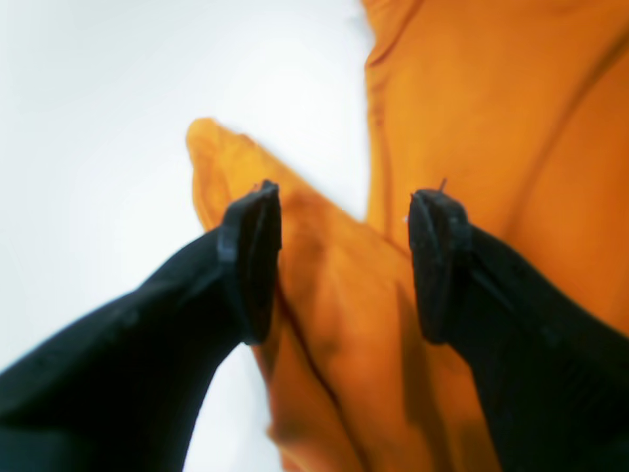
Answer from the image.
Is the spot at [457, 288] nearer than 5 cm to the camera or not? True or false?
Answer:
False.
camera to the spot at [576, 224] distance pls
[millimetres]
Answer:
175 mm.
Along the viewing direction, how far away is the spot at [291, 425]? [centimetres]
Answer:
15.3 cm.
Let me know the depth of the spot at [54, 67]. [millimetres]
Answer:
204 mm.
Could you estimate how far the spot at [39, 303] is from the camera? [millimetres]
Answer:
169 mm.
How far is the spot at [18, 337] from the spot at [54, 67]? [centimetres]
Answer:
14.0 cm.
